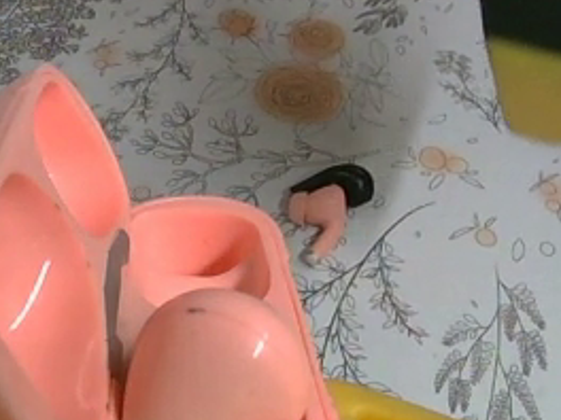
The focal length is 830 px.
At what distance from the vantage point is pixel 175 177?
33.2 centimetres

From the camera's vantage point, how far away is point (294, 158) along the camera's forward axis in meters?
0.345

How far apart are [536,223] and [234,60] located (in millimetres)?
148

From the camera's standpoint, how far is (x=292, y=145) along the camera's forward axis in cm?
34.9

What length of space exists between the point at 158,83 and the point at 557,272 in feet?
0.595

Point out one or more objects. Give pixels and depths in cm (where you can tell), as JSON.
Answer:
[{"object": "seated earbud", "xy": [213, 404], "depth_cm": 6.3}, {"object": "charging case", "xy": [7, 315]}]

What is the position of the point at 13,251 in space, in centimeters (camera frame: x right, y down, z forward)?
(-2.2, 0.3, 6.6)

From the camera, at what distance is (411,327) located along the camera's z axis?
298 mm

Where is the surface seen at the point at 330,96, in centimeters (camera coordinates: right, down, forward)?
(2.2, -5.1, 37.1)

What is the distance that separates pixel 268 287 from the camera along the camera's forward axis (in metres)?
0.091

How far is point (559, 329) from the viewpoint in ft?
0.997

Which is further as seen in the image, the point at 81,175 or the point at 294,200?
the point at 294,200

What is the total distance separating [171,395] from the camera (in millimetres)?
63

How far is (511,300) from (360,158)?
82mm

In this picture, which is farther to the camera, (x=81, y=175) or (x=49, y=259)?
(x=81, y=175)

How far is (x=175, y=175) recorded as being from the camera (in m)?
0.333

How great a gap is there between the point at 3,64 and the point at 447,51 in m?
0.209
